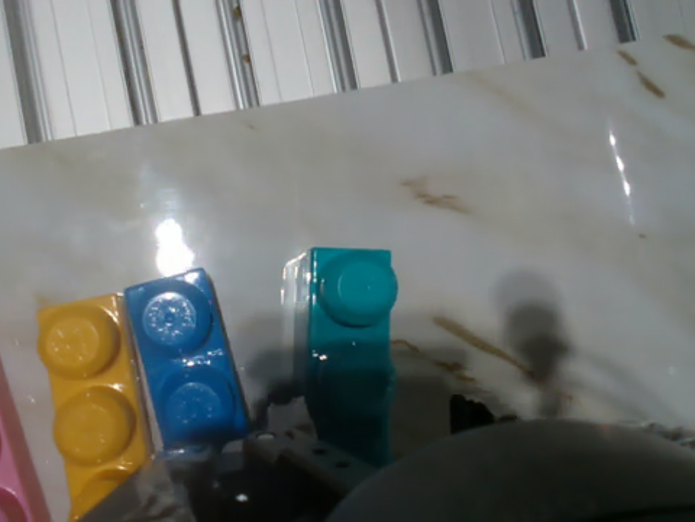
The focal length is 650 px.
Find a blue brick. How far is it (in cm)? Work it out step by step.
Position in the image: (177, 325)
Edges: (146, 373), (229, 350)
Apparent span = sqrt((229 - 146)^2 + (373 - 350)^2) = 86 px
Actual span ≈ 3.0 cm
Distance = focal length * actual span / apparent span = 650 * 3.0 / 86 = 22.7 cm
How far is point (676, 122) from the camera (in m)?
0.305
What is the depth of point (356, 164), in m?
0.291
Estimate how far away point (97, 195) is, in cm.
28.0
